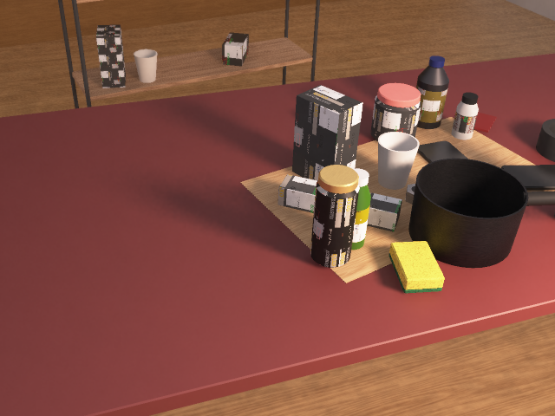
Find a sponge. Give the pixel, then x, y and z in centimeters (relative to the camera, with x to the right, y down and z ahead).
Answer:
[415, 267], at (20.2, 8.7, 96.1)

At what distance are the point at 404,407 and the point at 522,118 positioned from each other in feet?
2.848

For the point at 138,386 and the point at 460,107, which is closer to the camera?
the point at 138,386

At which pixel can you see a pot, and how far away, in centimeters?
(471, 198), 112.0 centimeters

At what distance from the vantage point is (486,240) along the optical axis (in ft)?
3.196

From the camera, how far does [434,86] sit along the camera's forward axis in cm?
131.1

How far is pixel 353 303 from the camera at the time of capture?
0.934m

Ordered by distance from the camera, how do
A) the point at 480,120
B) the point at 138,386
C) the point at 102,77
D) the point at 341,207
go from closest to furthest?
the point at 138,386
the point at 341,207
the point at 480,120
the point at 102,77

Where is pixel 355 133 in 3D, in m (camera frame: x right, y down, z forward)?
(0.134, -0.128, 1.133)

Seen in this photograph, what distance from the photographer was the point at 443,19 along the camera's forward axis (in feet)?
14.603

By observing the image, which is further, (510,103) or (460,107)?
(510,103)

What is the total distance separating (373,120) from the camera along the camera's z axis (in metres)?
1.305

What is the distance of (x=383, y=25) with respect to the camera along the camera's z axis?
431.2 centimetres

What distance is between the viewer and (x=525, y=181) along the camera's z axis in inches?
47.18

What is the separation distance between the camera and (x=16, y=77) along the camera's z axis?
346.7cm

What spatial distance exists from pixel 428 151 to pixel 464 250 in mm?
337

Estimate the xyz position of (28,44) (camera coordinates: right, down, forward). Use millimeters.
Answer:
(-1455, -954, 3835)

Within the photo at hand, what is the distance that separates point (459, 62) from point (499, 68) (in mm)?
2316

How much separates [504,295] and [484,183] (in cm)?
21.6
